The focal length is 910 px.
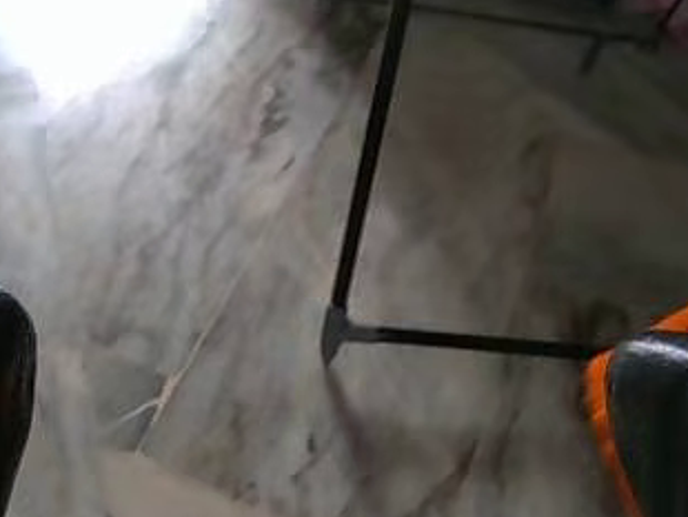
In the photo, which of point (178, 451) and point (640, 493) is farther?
point (178, 451)

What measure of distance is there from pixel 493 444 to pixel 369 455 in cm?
13.2

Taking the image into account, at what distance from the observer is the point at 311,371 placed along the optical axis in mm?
907

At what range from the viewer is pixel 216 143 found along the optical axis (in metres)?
1.094

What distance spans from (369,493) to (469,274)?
0.318m

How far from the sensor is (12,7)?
3.845ft

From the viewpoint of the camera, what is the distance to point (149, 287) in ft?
3.036

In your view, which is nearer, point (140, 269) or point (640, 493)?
point (640, 493)

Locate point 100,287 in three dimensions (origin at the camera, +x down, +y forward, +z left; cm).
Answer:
(3.0, 91.0, 25.1)

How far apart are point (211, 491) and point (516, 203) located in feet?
1.849

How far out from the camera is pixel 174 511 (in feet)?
2.538

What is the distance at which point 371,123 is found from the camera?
81.1 cm

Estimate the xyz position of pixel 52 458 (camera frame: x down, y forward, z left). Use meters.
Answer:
(0.178, 0.775, 0.260)

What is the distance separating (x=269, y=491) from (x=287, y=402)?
9.8 centimetres

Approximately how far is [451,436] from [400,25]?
1.304 feet

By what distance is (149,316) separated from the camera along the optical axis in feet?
2.954

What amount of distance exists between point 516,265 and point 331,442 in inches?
13.72

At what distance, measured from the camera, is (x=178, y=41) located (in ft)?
3.964

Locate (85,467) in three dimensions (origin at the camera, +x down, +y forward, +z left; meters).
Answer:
(0.186, 0.778, 0.231)

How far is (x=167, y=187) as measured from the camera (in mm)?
1026
